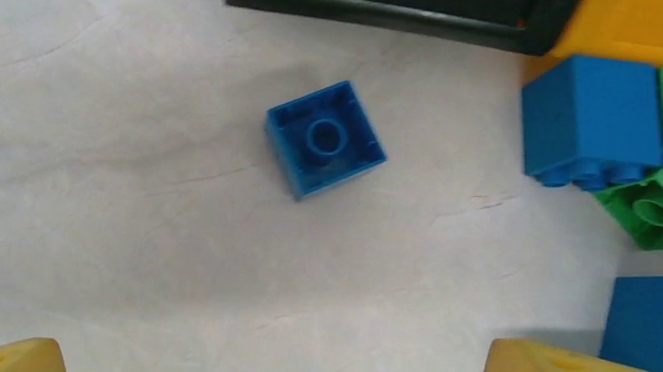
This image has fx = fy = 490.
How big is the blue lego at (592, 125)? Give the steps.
Actual span ≈ 5.0 cm
Opposite edges: (589, 58), (595, 190)
Apparent span = √((595 - 589)² + (190 - 58)²) = 132 px
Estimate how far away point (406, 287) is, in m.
0.181
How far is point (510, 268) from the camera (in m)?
0.187
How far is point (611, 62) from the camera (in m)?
0.173
